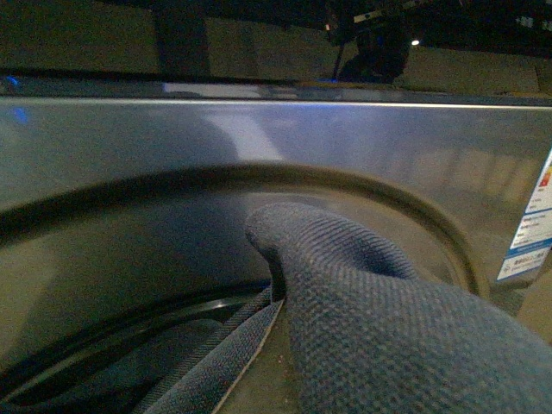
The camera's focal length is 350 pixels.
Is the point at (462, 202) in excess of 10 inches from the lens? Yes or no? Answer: no
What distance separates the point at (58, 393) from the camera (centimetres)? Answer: I'd estimate 15.4 centimetres.
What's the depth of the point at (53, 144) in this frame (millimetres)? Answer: Roughly 108 millimetres.
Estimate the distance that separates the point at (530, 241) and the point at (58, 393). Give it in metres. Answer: The distance is about 0.317 metres.
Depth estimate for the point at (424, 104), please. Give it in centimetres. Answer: 15.8 centimetres.
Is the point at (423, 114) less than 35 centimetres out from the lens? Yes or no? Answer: yes
